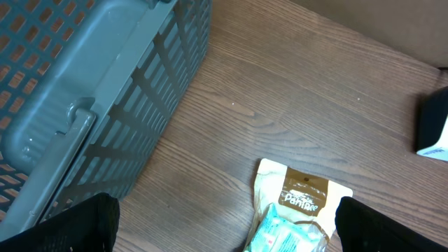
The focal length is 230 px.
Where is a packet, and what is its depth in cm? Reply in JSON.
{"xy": [297, 197], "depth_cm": 35.0}
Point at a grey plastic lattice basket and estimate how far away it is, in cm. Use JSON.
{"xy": [101, 58], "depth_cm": 41.9}
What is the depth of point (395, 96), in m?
0.43
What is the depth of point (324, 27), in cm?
46.3
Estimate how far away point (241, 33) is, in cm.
46.0
